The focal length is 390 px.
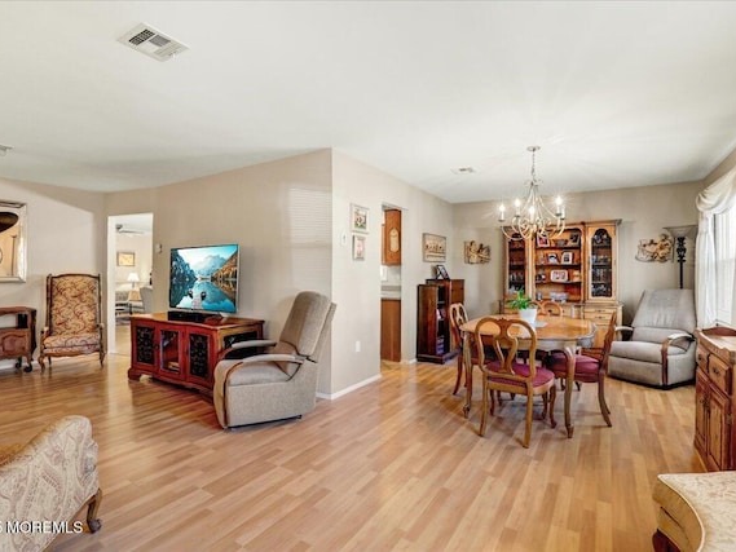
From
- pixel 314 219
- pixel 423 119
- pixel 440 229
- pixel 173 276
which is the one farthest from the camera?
pixel 440 229

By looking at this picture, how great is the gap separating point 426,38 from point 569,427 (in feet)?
9.43

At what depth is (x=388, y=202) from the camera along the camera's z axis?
4.85 meters

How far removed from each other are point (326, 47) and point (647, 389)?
15.1 ft

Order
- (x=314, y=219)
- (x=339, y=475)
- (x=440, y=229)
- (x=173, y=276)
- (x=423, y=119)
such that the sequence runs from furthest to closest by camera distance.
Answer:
(x=440, y=229), (x=173, y=276), (x=314, y=219), (x=423, y=119), (x=339, y=475)

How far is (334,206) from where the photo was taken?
12.7ft

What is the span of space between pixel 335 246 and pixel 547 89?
2217mm

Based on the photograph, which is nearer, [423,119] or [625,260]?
[423,119]

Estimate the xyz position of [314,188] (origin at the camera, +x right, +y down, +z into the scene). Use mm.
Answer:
(-535, -885, 3950)

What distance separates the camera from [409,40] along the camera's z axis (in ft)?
6.76

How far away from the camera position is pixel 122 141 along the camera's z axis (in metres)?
3.65

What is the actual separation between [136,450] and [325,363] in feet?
5.62

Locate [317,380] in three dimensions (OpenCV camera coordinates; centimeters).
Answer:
(-49, 101, 378)

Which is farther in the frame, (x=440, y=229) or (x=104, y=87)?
(x=440, y=229)

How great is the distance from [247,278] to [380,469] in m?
2.70

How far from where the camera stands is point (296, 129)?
132 inches

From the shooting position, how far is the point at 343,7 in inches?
71.1

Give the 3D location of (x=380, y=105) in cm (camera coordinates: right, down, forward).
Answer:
(9, -124, 286)

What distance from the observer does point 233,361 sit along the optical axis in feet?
10.8

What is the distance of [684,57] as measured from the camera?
86.4 inches

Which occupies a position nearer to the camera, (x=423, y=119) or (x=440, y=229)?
(x=423, y=119)

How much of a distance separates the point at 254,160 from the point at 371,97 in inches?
77.4

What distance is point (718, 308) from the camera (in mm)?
4281
